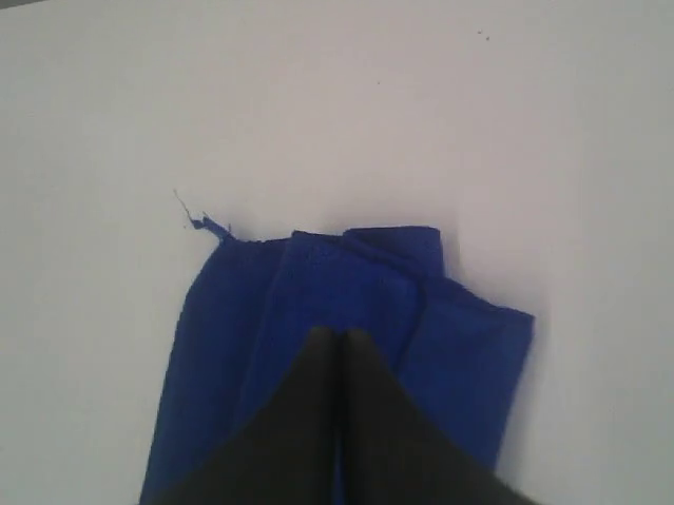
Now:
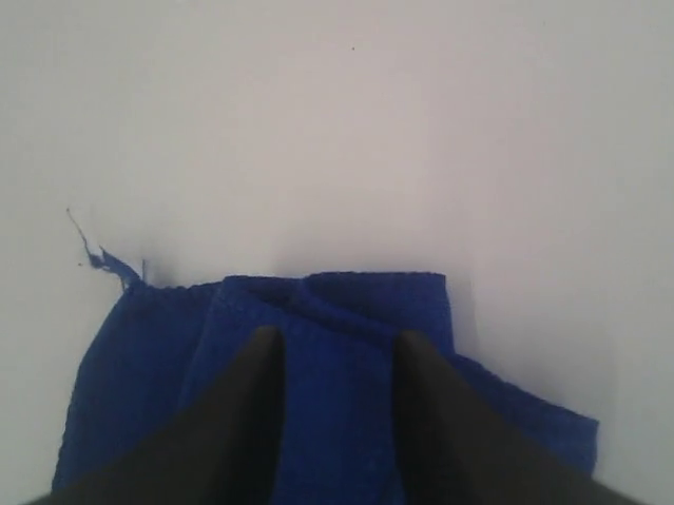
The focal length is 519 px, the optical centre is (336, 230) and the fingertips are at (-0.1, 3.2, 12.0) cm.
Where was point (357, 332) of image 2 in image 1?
[381, 259]
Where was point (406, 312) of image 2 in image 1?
[412, 249]
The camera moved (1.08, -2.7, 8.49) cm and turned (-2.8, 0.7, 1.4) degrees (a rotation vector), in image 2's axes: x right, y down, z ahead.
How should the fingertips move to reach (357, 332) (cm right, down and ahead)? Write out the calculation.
Match in image 1: (381, 259)
Lens distortion: small
Corrected for the turn = (381, 259) rotated by (2.8, -0.7, -1.4) degrees = (375, 233)
Parallax in y = 233 - 332 = -99 px
Pixels from centre = 233 - 230 = 3 px
Depth = (focal length · move down - pixels from centre · move ahead) / parallax = (519 · (-2.7) - 3 · 8.49) / (-99) = (-1401.3 - 25.47) / (-99) = -1426.77 / (-99) = 14.4 cm
Right of the camera = (x - centre x) · depth / focal length = (357 - 336) · 14.4 / 519 = 0.6 cm
Down from the camera = (y - centre y) · depth / focal length = (332 - 230) · 14.4 / 519 = 2.8 cm
From the fingertips = (right, down, depth) - fingertips = (0.6, 2.8, 14.4) - (-0.1, 3.2, 12.0) = (0.7, -0.4, 2.4) cm
Is that point where the fingertips would close? no
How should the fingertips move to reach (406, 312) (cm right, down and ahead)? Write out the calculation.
Match in image 1: (412, 249)
Lens distortion: small
Corrected for the turn = (412, 249) rotated by (2.8, -0.7, -1.4) degrees = (406, 222)
Parallax in y = 222 - 312 = -90 px
Pixels from centre = 222 - 230 = -8 px
Depth = (focal length · move down - pixels from centre · move ahead) / parallax = (519 · (-2.7) - (-8) · 8.49) / (-90) = (-1401.3 - (-67.92)) / (-90) = -1333.38 / (-90) = 14.8 cm
Right of the camera = (x - centre x) · depth / focal length = (406 - 336) · 14.8 / 519 = 2.0 cm
Down from the camera = (y - centre y) · depth / focal length = (312 - 230) · 14.8 / 519 = 2.3 cm
From the fingertips = (right, down, depth) - fingertips = (2.0, 2.3, 14.8) - (-0.1, 3.2, 12.0) = (2.1, -0.9, 2.8) cm
Is that point where the fingertips would close? no
